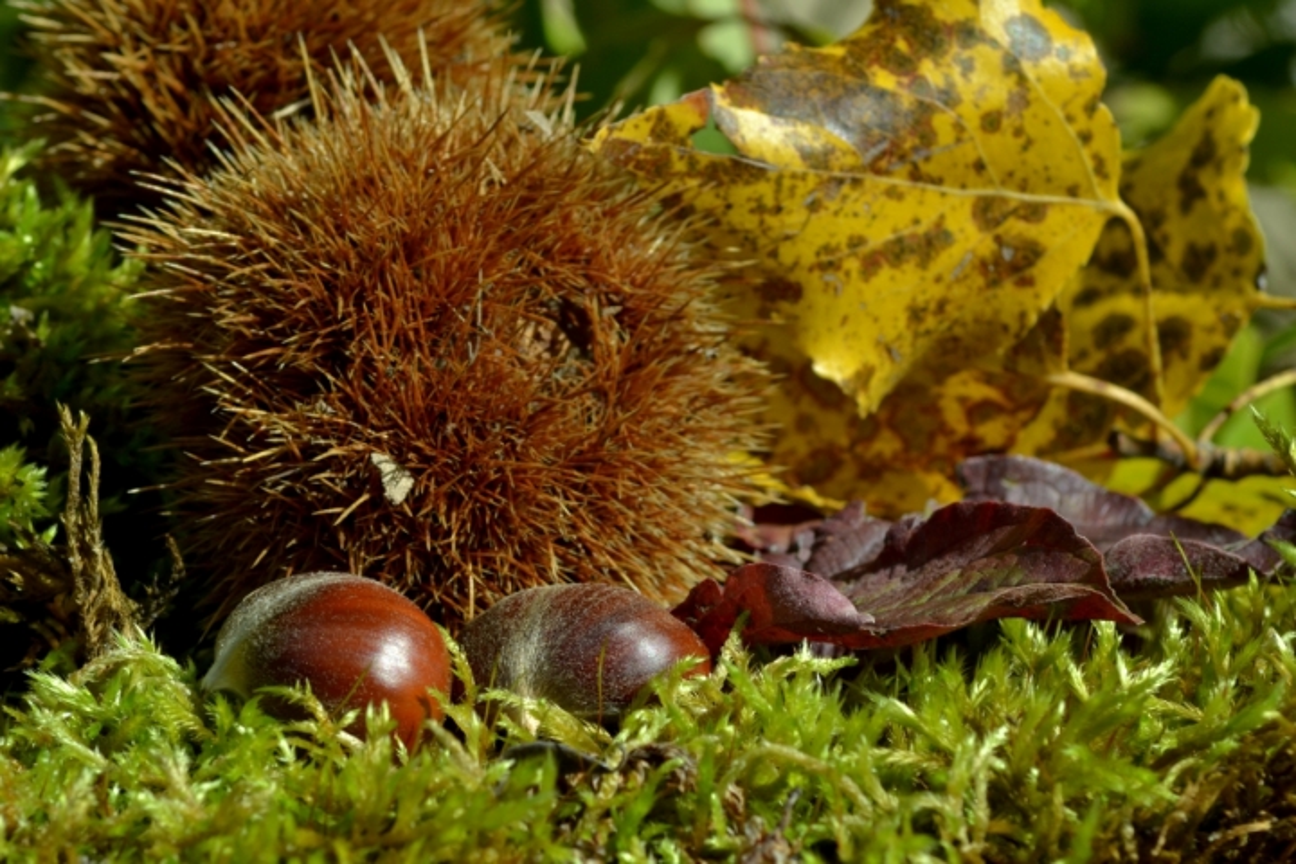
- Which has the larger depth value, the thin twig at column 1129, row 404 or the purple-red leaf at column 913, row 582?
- The thin twig.
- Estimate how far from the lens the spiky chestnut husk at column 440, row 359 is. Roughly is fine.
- About 210 millimeters.
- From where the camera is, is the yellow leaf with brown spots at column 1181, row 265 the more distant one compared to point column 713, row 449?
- Yep.
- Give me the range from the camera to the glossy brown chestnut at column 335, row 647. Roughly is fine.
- About 194 millimeters.
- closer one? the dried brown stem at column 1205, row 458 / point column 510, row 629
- Point column 510, row 629.
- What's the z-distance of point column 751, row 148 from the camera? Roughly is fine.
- About 230 millimeters.
